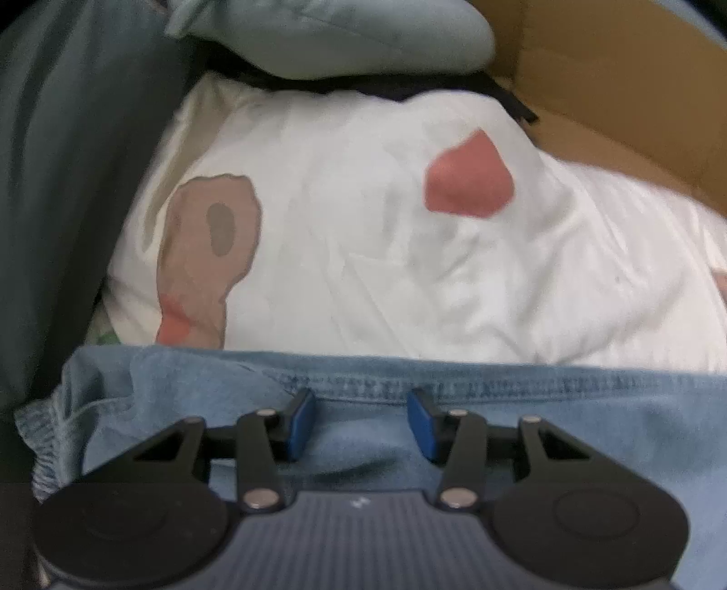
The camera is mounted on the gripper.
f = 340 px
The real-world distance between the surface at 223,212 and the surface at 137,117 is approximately 4.2 inches.
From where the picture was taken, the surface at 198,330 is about 7.2 inches away.
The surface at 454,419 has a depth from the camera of 4.1 inches.
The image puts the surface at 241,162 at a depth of 7.7 inches.
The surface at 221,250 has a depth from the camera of 7.4 inches.
